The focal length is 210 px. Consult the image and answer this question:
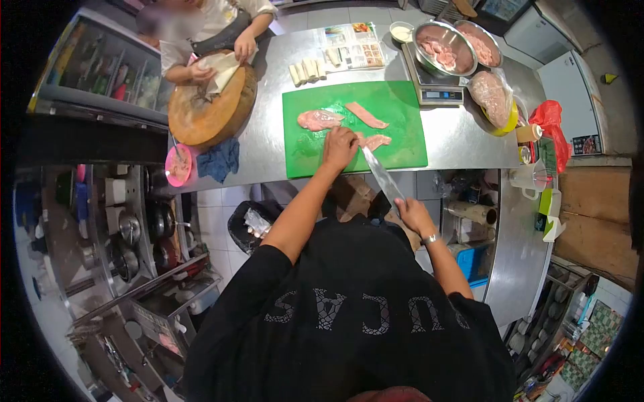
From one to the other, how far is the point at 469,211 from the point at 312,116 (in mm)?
981

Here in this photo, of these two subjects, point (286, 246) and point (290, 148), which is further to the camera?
point (290, 148)

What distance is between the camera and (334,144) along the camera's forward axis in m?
0.529

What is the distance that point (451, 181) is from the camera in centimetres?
119.0

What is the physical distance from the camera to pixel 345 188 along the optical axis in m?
1.442

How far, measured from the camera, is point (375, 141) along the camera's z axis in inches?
23.06

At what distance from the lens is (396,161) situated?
0.583m

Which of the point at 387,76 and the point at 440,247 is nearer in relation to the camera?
the point at 440,247

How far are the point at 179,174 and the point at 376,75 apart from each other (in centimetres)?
80.7

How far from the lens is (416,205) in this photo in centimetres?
51.2

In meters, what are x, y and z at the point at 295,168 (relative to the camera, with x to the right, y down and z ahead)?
(-0.103, -0.103, 0.618)

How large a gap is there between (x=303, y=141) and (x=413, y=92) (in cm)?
39.0

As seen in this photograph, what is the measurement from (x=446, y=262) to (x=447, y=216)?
0.968 m

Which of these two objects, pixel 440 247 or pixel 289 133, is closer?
pixel 440 247

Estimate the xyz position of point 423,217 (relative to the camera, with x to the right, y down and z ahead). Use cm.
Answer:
(24.3, 3.9, 49.6)

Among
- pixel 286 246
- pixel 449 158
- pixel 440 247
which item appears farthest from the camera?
pixel 449 158

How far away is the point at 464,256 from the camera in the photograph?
104.4 centimetres

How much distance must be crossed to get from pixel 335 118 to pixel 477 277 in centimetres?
126.9

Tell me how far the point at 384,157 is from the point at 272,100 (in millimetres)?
416

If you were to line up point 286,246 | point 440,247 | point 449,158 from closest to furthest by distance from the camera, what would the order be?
point 286,246, point 440,247, point 449,158

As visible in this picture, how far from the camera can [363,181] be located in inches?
55.52

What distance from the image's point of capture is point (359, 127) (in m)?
0.591

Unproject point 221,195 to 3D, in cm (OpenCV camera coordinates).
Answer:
(-87.4, -5.9, 152.1)
